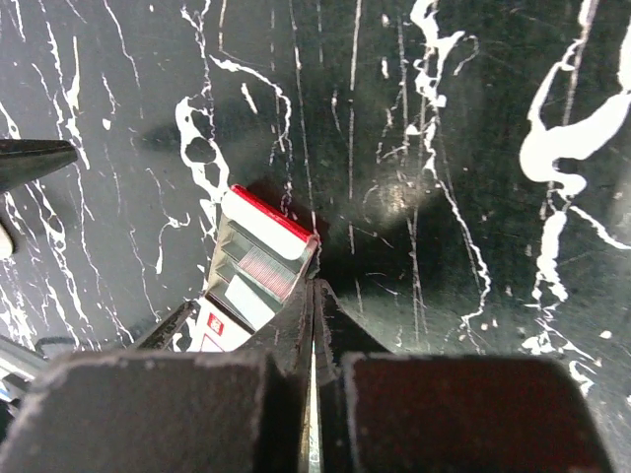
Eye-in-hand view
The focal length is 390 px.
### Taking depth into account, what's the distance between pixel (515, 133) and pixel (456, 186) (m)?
About 0.021 m

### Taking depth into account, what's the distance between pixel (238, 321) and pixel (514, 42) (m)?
About 0.142 m

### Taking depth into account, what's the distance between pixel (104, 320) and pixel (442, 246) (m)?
About 0.242 m

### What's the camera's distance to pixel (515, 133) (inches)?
About 3.9 in

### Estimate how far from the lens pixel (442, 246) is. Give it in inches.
About 4.8 in

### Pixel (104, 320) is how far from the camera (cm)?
About 26.5 cm

